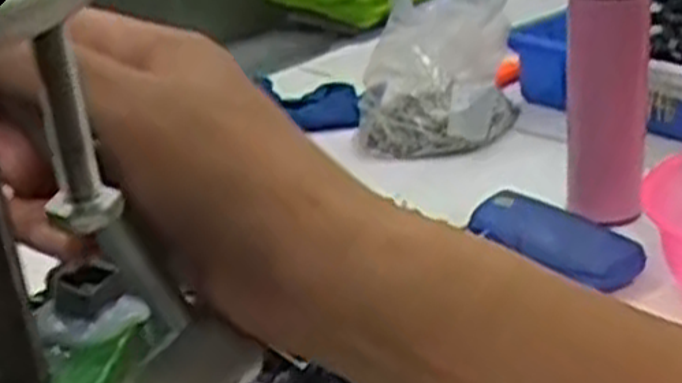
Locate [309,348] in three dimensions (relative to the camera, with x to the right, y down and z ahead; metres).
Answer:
(-0.009, 0.044, 0.283)

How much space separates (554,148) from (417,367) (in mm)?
835

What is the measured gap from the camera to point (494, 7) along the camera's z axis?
1077mm

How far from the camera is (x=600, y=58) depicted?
81.4cm

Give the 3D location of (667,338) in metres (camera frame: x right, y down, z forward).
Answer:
(0.092, 0.041, 0.280)

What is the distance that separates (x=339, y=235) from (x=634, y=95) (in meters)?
0.599

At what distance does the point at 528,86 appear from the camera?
1128mm

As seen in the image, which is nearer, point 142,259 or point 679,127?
point 142,259

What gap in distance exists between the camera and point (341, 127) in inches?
42.00

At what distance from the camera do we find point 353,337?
27.3 centimetres

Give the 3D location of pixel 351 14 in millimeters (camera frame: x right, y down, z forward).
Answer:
(28, -443, 2558)

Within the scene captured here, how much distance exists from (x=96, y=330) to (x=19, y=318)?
1.01 inches

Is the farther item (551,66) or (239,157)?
(551,66)

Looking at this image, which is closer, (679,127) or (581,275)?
(581,275)

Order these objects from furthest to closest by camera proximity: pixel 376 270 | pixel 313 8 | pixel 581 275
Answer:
1. pixel 313 8
2. pixel 581 275
3. pixel 376 270

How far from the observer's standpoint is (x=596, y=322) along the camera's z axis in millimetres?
281

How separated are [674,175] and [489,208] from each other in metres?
0.166

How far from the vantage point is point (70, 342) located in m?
0.217

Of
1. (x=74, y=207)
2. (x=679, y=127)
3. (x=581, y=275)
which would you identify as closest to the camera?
(x=74, y=207)

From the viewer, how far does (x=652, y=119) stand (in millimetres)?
1027

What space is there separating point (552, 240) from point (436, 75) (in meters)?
0.281

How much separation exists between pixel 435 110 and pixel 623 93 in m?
0.243

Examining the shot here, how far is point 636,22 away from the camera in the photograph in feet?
2.623
